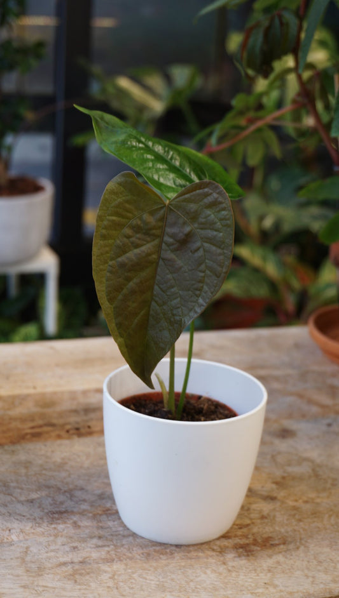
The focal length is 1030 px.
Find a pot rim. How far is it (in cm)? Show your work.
Pixel: (191, 423)
Edge pixels: (105, 395), (266, 398)
Size in pixels = √((266 - 105)² + (398 - 395)²) = 161 px
True size ≈ 14.2 cm
Depth = focal length × true size / size in pixels = 1030 × 14.2 / 161 = 90.8 cm
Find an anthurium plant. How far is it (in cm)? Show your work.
Pixel: (159, 243)
Edge pixels: (159, 141), (166, 405)
Size in pixels = √((166 - 159)² + (405 - 141)²) = 264 px
True size ≈ 21.8 cm
Depth = focal length × true size / size in pixels = 1030 × 21.8 / 264 = 85.1 cm
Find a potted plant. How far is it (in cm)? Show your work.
Pixel: (147, 324)
Edge pixels: (150, 137), (185, 543)
Size in pixels = √((185 - 150)² + (543 - 137)²) = 408 px
True size ≈ 35.8 cm
Depth = focal length × true size / size in pixels = 1030 × 35.8 / 408 = 90.4 cm
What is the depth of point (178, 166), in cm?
92.8
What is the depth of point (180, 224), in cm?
85.4
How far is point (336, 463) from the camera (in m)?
1.121
